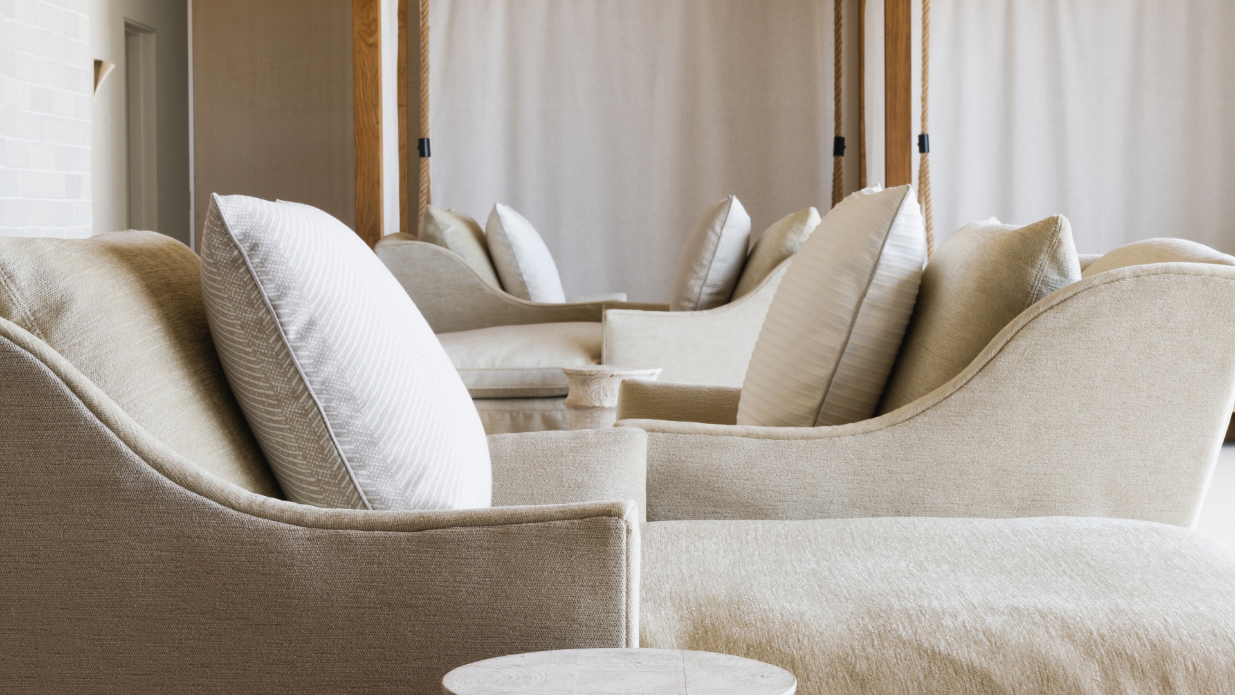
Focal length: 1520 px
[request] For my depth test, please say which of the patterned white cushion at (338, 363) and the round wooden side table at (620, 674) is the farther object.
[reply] the patterned white cushion
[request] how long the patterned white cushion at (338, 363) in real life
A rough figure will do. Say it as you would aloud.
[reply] fifty-five centimetres
